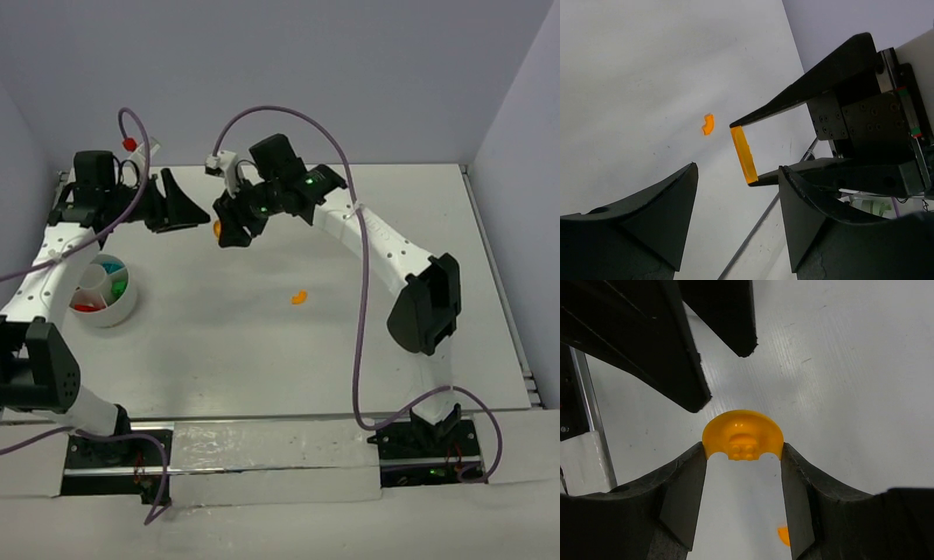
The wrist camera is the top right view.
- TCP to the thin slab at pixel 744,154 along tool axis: 2.3 centimetres
